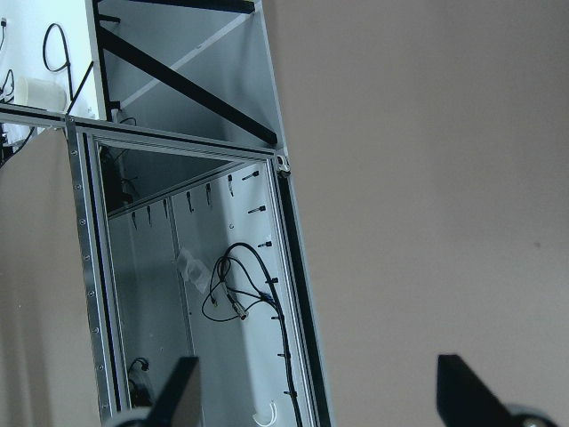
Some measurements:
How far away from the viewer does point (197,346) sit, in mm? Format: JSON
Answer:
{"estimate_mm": 1524}
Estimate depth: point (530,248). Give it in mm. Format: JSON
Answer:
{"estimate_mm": 363}
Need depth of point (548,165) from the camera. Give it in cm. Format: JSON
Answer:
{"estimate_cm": 35.2}
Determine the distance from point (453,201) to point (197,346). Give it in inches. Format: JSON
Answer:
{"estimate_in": 51.9}
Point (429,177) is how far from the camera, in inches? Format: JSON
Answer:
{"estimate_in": 16.3}
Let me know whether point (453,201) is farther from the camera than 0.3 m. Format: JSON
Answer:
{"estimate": true}
